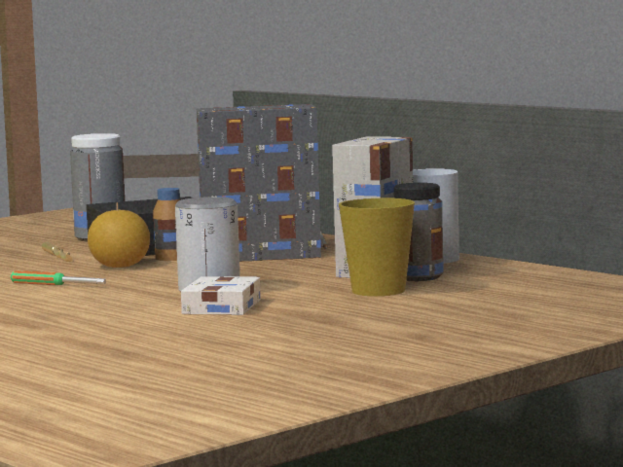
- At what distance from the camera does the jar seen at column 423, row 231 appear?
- Somewhere near 208 cm.
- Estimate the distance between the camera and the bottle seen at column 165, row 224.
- It's about 229 cm away.
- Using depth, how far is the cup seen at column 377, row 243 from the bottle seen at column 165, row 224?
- ~40 cm
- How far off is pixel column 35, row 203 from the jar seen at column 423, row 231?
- I get 267 cm.
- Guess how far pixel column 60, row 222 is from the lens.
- Roughly 267 cm.
